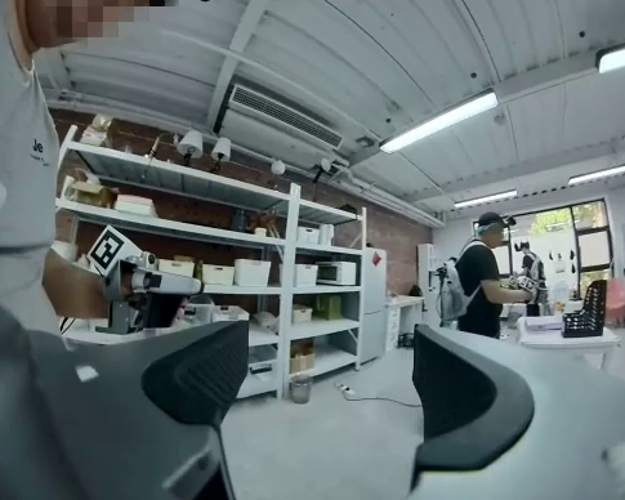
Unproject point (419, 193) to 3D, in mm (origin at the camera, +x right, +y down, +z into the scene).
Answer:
(2284, -1179, 3695)

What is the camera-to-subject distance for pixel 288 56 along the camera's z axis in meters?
1.194

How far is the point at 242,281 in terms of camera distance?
4.973 ft

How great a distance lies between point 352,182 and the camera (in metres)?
2.748

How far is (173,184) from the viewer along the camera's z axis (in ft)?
5.076

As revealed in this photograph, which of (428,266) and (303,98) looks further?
(428,266)

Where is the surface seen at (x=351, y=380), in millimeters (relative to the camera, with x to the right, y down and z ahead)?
(400, 1439, 1915)

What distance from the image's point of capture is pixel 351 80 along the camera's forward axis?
4.605 ft

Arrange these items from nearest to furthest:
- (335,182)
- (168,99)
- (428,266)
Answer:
(168,99)
(335,182)
(428,266)

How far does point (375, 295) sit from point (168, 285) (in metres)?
2.495

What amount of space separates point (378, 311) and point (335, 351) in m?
0.759

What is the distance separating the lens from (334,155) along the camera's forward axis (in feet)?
7.545

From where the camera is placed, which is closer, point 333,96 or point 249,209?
point 333,96

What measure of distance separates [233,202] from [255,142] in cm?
75.9

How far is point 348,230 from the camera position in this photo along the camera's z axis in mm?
3163

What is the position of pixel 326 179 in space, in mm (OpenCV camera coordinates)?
(202, -1029, 2726)

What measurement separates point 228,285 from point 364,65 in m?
2.174

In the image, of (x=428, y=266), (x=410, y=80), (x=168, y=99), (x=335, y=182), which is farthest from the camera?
(x=428, y=266)

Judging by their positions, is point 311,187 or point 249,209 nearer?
point 249,209

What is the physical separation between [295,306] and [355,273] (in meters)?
0.810

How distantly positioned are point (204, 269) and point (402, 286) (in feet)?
12.531

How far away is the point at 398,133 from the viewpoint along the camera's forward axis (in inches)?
63.25

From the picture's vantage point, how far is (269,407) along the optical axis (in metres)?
1.423
